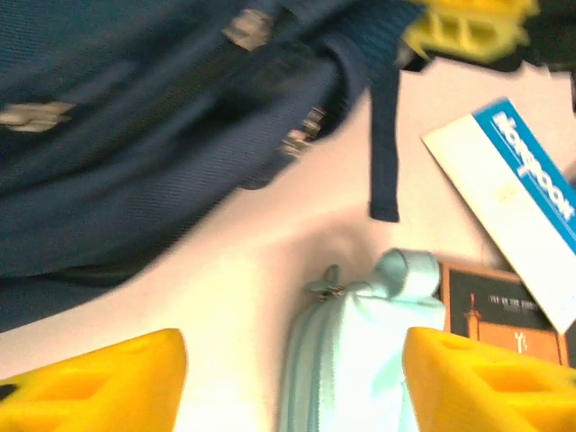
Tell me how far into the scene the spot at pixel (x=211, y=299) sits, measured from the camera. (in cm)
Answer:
About 22.4 centimetres.
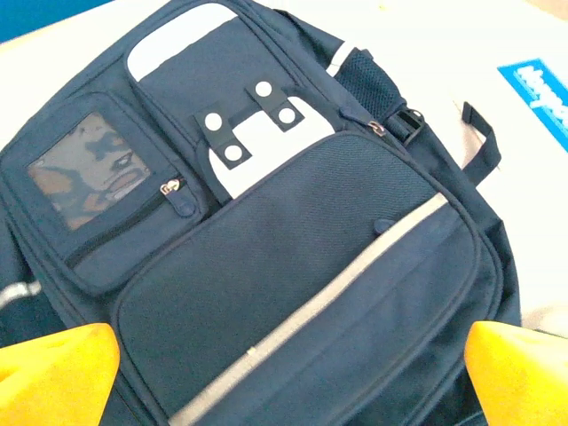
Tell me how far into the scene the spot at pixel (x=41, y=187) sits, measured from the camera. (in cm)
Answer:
About 28.3 centimetres.
